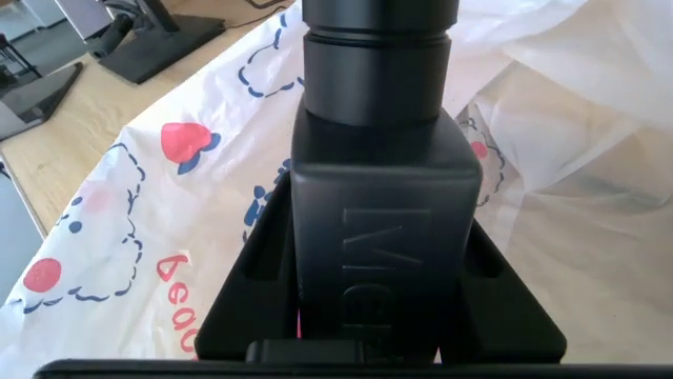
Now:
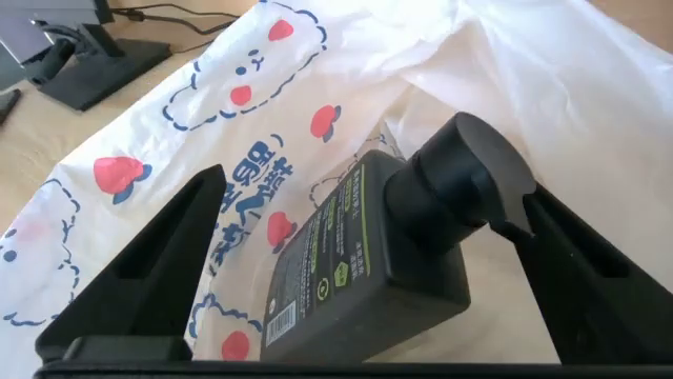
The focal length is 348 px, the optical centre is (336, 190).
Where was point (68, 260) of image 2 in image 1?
[132, 234]
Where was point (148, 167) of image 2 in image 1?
[217, 136]
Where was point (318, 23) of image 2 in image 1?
out of view
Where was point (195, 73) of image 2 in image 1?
[280, 28]
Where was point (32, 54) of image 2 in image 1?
[94, 31]
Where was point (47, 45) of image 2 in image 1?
[108, 22]
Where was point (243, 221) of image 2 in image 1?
hidden
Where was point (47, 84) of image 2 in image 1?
[107, 58]
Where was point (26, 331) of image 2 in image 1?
[91, 306]
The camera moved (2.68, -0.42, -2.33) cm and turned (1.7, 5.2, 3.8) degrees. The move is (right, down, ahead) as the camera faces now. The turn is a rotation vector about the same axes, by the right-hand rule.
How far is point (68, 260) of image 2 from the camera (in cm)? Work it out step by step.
Match in image 1: (132, 234)
Lens distortion: small
Without the rotation = (132, 234) rotated by (-1.7, -5.2, -3.8) degrees = (90, 263)
Parallax in x = 90 − 68 = 22 px
Pixels from centre = 90 − 336 = -246 px
Depth = (focal length × move right − pixels from centre × move ahead) ÷ parallax = (348 × 2.68 − (-246) × (-2.33)) ÷ 22 = (932.64 − 573.18) ÷ 22 = 359.46 ÷ 22 = 16.3 cm
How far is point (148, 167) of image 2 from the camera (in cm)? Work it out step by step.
Match in image 1: (217, 136)
Lens distortion: small
Without the rotation = (217, 136) rotated by (-1.7, -5.2, -3.8) degrees = (178, 154)
Parallax in x = 178 − 148 = 30 px
Pixels from centre = 178 − 336 = -158 px
Depth = (focal length × move right − pixels from centre × move ahead) ÷ parallax = (348 × 2.68 − (-158) × (-2.33)) ÷ 30 = (932.64 − 368.14) ÷ 30 = 564.5 ÷ 30 = 18.8 cm
